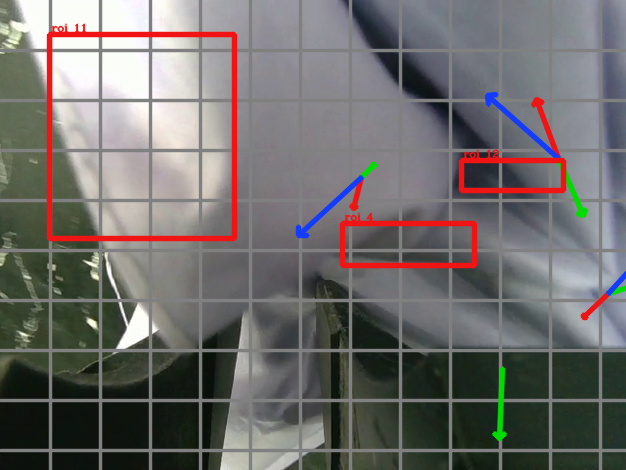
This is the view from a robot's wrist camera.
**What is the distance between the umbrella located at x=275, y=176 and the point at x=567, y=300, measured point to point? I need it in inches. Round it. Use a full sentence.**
Measured point to point, the umbrella located at x=275, y=176 and the point at x=567, y=300 are 4 in apart.

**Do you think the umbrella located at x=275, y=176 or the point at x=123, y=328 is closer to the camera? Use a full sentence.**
From the camera's viewpoint, the closer of the umbrella located at x=275, y=176 and the point at x=123, y=328 is the umbrella located at x=275, y=176.

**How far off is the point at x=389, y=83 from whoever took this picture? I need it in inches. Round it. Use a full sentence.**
The estimated depth of the point at x=389, y=83 from the camera is 5 in.

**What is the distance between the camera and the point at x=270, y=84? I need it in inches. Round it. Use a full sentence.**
The camera sees the point at x=270, y=84 at a depth of 4 in.

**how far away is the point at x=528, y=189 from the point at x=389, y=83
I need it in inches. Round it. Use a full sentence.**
The point at x=389, y=83 and the point at x=528, y=189 are 2 in apart.

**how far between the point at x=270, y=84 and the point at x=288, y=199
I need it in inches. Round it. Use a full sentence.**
The segment joining the point at x=270, y=84 and the point at x=288, y=199 has a length of 1 in.

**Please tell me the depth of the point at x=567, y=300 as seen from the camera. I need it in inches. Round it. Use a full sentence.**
Seen from the camera, the point at x=567, y=300 lies at a depth of 5 in.

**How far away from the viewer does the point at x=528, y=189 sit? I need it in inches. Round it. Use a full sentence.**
Judging by eye, the point at x=528, y=189 is 5 in from the camera.

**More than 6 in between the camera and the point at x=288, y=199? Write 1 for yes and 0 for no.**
0

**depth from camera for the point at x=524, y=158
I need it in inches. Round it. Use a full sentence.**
The camera is separated from the point at x=524, y=158 by 5 in.

